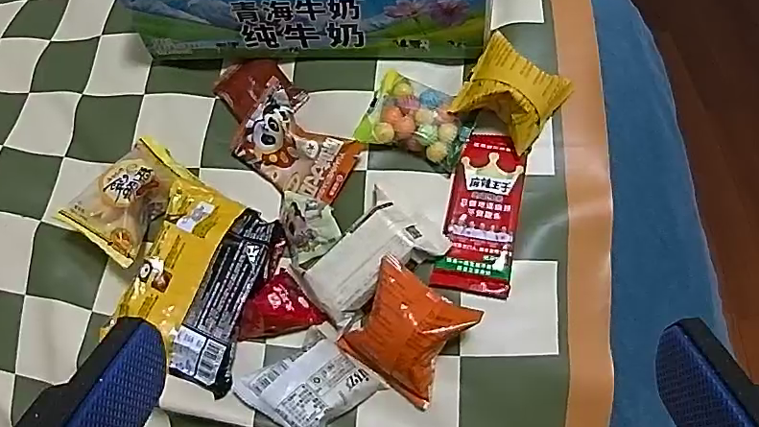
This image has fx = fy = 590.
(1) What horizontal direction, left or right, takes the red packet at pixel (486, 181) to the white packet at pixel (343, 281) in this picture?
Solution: Left.
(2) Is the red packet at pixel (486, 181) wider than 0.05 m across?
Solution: Yep.
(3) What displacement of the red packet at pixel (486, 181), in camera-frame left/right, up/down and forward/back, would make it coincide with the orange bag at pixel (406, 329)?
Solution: Left 0.077 m, down 0.121 m, back 0.093 m.
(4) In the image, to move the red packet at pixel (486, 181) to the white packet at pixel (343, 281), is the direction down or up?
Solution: Down.
